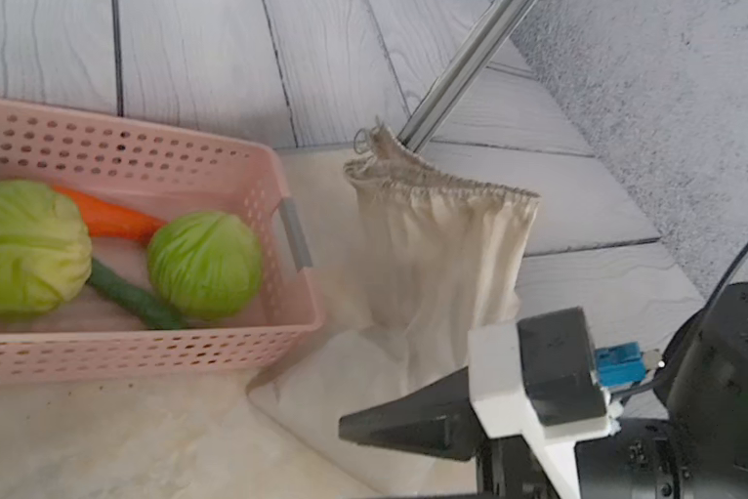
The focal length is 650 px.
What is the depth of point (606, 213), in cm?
85.7
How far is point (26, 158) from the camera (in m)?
0.547
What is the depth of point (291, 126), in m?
0.802
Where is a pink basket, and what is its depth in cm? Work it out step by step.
Position in the image: (110, 353)
Opposite edges: (121, 116), (121, 378)
Apparent span = 378 - 116 = 262 px
Real span ≈ 21.2 cm
Distance from the camera = focal length × real span / apparent span = 650 × 21.2 / 262 = 52.6 cm
